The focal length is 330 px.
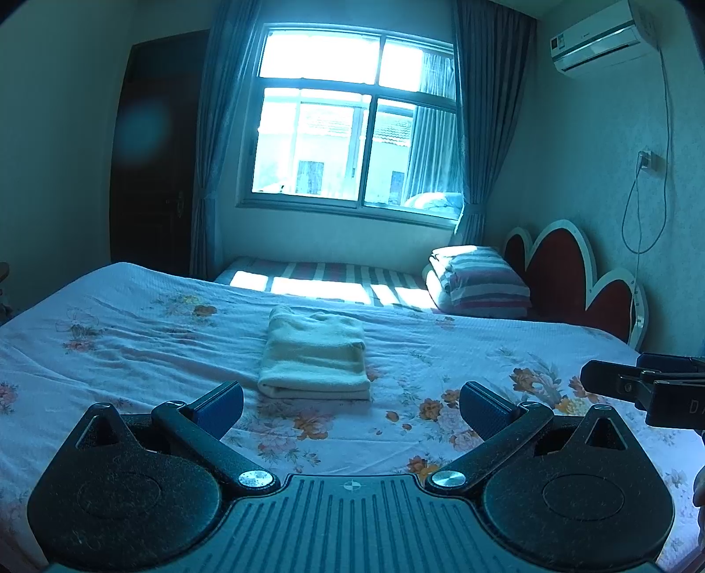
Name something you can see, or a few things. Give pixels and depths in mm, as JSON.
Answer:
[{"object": "folded striped quilt", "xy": [480, 282], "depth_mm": 1658}, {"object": "cream-white folded garment", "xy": [315, 355], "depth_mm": 570}, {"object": "red headboard", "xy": [569, 273], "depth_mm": 1480}, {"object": "flowered bedsheet", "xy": [132, 335], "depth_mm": 568}]

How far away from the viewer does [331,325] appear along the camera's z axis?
0.670 m

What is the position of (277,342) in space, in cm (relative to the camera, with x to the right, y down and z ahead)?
(-13.6, 6.8, 58.3)

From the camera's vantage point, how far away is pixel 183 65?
1773mm

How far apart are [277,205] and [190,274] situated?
81.1cm

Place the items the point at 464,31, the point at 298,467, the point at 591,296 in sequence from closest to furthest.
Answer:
the point at 298,467
the point at 591,296
the point at 464,31

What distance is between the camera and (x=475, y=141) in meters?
1.955

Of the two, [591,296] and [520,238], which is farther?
[520,238]

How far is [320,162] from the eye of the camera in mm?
2228

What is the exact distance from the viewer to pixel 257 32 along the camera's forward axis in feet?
5.574

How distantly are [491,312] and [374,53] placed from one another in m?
1.976

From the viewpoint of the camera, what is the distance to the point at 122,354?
1.654 feet

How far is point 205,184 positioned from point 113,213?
3.302 feet

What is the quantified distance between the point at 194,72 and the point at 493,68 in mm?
2190

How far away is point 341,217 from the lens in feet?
7.399

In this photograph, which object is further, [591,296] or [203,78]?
[203,78]

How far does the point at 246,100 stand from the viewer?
1.937m

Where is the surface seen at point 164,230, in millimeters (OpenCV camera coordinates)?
(-1451, -573, 2200)
